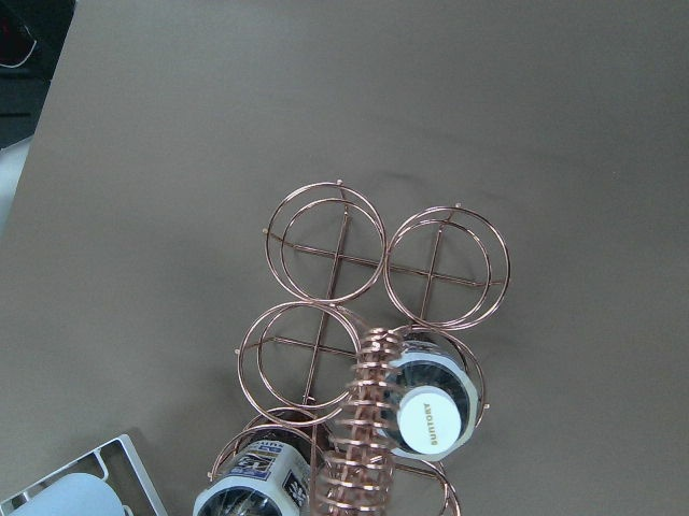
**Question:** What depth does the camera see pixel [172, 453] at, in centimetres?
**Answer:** about 46.0 centimetres

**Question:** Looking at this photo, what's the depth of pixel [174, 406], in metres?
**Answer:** about 0.464 metres

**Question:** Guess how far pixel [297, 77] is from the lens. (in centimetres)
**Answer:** about 47.9 centimetres

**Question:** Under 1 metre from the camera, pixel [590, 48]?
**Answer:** yep

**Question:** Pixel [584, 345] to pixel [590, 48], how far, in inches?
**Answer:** about 10.7 inches

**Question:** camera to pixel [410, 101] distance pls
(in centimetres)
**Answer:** about 47.0 centimetres

